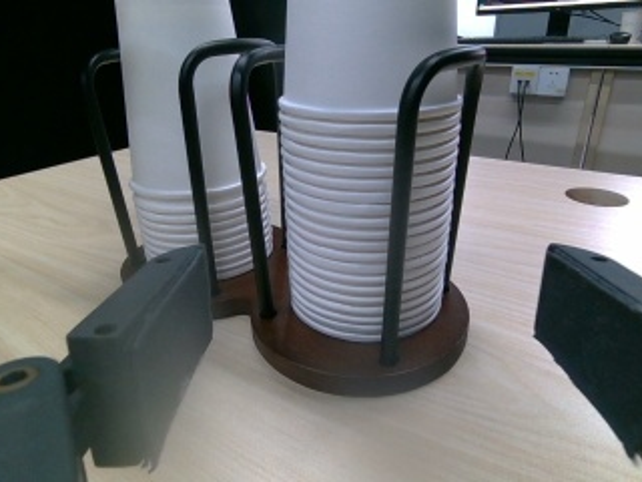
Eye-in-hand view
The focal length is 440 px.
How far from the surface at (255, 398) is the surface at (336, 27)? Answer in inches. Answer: Roughly 5.6 inches in a straight line.
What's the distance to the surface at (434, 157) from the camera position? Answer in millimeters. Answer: 162 millimeters from the camera.
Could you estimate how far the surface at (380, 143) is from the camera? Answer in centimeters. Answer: Looks like 15.2 centimeters.
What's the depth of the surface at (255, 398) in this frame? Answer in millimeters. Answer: It's 179 millimeters away.
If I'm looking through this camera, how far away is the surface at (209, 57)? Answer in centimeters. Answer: 19.0 centimeters or so.
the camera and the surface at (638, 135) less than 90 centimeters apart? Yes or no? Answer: no
